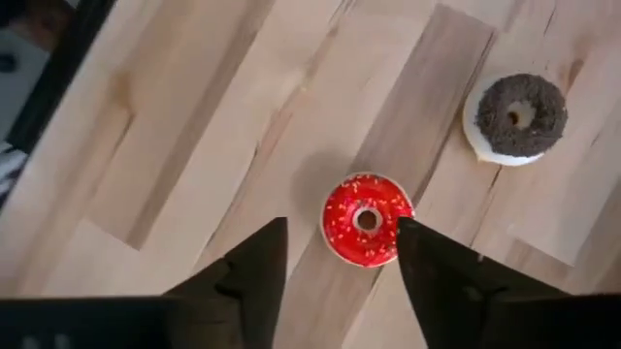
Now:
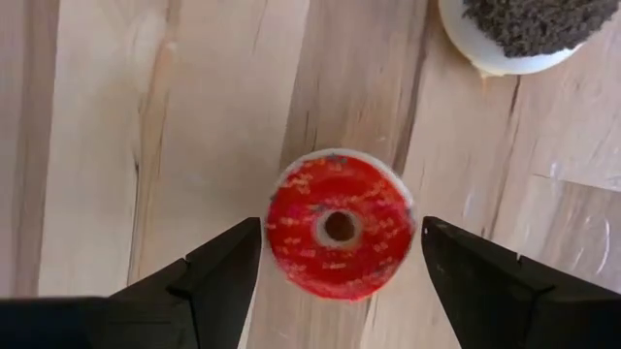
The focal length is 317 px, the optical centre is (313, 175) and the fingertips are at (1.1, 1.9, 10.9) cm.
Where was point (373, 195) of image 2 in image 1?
[393, 202]
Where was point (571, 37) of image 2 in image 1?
[528, 151]
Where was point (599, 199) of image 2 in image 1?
[535, 255]
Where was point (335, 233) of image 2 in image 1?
[363, 224]
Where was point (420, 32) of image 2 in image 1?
[448, 126]
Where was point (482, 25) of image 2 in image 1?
[482, 131]
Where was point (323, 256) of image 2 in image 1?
[354, 232]
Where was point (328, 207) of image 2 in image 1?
[364, 205]
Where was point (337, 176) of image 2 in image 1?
[374, 187]
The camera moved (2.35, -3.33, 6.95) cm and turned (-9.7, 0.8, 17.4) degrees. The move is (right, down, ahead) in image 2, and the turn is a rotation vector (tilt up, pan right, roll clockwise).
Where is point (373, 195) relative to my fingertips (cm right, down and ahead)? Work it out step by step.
In image 1: (393, 202)
Lens distortion: small
With the camera's turn undone = (393, 202) rotated by (9.7, -0.8, -17.4) degrees = (385, 124)
Parallax in y = 124 - 195 = -71 px
Pixels from centre = 124 - 175 = -51 px
Depth = (focal length · move down - pixels from centre · move ahead) / parallax = (317 · (-3.33) - (-51) · 6.95) / (-71) = (-1055.61 - (-354.45)) / (-71) = -701.16 / (-71) = 9.9 cm
Right of the camera = (x - centre x) · depth / focal length = (373 - 313) · 9.9 / 317 = 1.9 cm
Down from the camera = (y - centre y) · depth / focal length = (195 - 175) · 9.9 / 317 = 0.6 cm
From the fingertips = (right, down, depth) - fingertips = (1.9, 0.6, 9.9) - (1.1, 1.9, 10.9) = (0.8, -1.3, -1.0) cm
Between the fingers? maybe
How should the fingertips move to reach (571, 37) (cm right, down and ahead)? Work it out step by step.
In image 1: (528, 151)
Lens distortion: small
With the camera's turn undone = (528, 151) rotated by (9.7, -0.8, -17.4) degrees = (505, 31)
Parallax in x = 505 - 571 = -66 px
Pixels from centre = 505 - 313 = 192 px
Depth = (focal length · move right - pixels from centre · move ahead) / parallax = (317 · 2.35 - 192 · 6.95) / (-66) = (744.95 - 1334.4) / (-66) = -589.45 / (-66) = 8.9 cm
Right of the camera = (x - centre x) · depth / focal length = (571 - 313) · 8.9 / 317 = 7.2 cm
Down from the camera = (y - centre y) · depth / focal length = (37 - 175) · 8.9 / 317 = -3.9 cm
From the fingertips = (right, down, depth) - fingertips = (7.2, -3.9, 8.9) - (1.1, 1.9, 10.9) = (6.1, -5.8, -2.0) cm
Between the fingers? no
